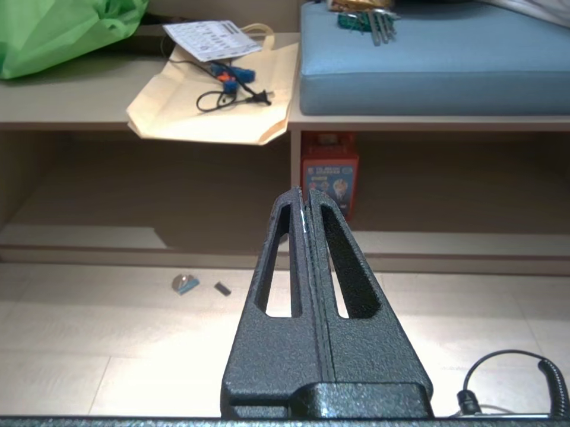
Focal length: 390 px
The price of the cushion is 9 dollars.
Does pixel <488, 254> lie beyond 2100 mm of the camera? nope
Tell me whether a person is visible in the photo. No, there is no person visible.
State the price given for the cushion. The cushion's price is 9 dollars.
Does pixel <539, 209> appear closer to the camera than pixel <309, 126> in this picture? nope
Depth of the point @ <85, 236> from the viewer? 992 mm
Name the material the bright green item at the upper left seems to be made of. Thin plastic or fabric
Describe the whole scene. A black gripper points toward a low, open shelving unit standing on a pale floor. On top of the unit are a green bag, a flat cream-coloured bag with a cable and paper on it, and a blue cushion. A red box sits inside the unit, and a few small items and a coiled black cable lie on the floor.
